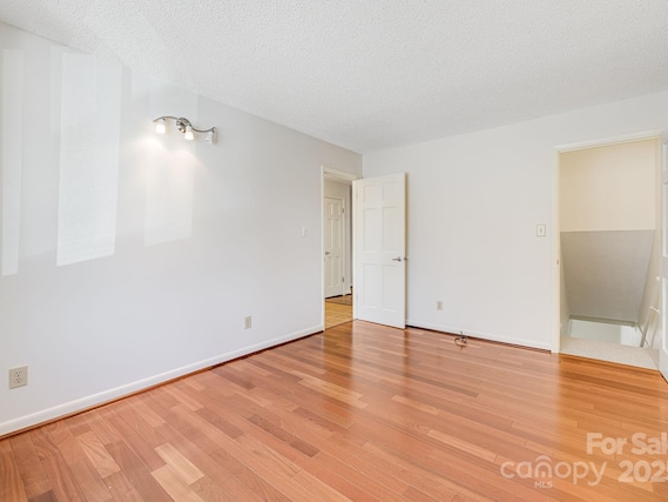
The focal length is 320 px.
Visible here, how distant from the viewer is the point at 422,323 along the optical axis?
403cm

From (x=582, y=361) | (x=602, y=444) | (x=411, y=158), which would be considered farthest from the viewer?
(x=411, y=158)

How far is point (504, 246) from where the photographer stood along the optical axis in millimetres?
3409

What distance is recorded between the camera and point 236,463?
161 centimetres

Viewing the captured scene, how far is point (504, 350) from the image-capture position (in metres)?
3.21

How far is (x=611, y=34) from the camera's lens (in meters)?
1.89

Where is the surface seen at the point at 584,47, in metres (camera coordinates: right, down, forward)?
(1.58, -1.28, 2.01)

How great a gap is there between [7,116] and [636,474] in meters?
3.79

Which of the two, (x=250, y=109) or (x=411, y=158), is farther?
(x=411, y=158)

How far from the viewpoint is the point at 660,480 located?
4.81ft

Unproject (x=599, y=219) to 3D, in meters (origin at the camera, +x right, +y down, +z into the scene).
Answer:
(3.10, -0.37, 3.72)

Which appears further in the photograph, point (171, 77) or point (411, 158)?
point (411, 158)

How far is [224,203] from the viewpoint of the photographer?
290 centimetres

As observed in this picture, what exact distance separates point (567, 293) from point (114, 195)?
5.65 metres

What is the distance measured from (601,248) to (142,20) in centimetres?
504

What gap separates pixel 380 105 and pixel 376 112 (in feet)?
0.53

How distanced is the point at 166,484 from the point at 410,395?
1.57m

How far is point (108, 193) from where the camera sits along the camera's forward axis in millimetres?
2194

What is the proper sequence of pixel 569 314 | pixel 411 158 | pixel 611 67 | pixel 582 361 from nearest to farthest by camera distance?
pixel 611 67, pixel 582 361, pixel 411 158, pixel 569 314

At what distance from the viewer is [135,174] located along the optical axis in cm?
233

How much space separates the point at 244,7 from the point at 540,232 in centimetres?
314

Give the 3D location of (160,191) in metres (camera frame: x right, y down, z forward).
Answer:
(-1.36, -0.47, 2.47)

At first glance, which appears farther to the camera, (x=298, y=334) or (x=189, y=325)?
(x=298, y=334)
